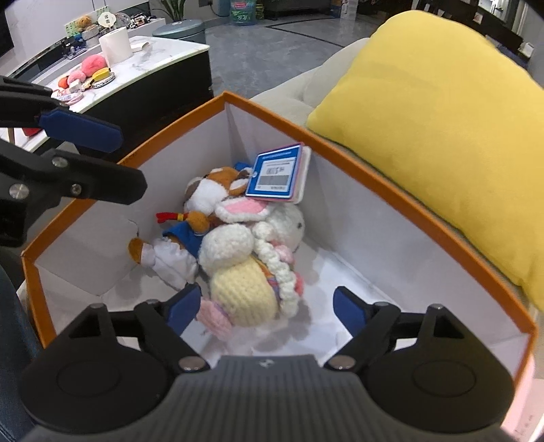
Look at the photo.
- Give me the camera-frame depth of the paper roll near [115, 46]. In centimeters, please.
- Estimated at 54.4 cm.
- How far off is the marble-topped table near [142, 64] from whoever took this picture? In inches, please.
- I'd say 22.0 in.
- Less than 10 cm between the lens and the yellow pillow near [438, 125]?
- nope
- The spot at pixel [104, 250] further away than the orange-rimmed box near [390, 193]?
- yep
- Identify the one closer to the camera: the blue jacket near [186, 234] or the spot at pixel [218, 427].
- The nearer one is the spot at pixel [218, 427].
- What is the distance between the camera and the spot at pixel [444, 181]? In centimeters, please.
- The camera is 23.7 cm from the spot at pixel [444, 181].
